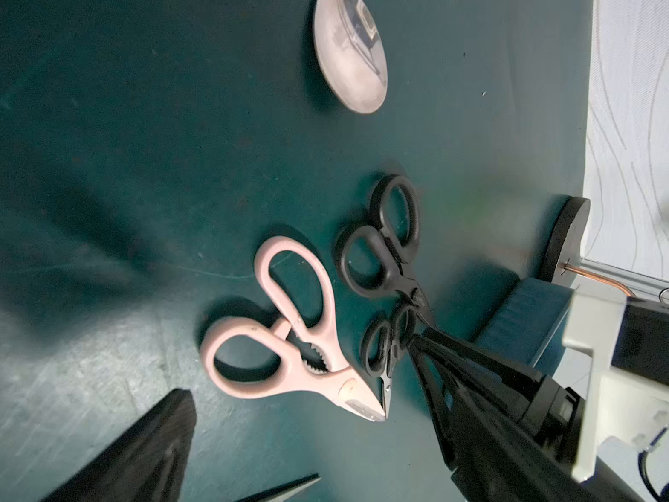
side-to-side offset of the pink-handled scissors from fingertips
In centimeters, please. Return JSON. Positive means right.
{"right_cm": 1.1}

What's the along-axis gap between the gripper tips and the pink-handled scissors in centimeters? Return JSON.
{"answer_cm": 7.1}

